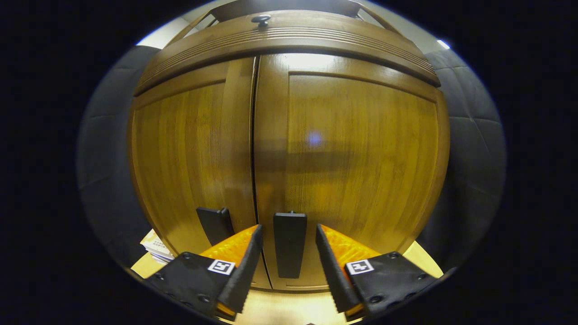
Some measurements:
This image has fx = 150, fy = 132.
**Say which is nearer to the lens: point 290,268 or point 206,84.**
That would be point 206,84.

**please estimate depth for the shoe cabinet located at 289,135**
Estimated at 13.4 centimetres.

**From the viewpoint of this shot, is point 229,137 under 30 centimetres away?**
Yes.

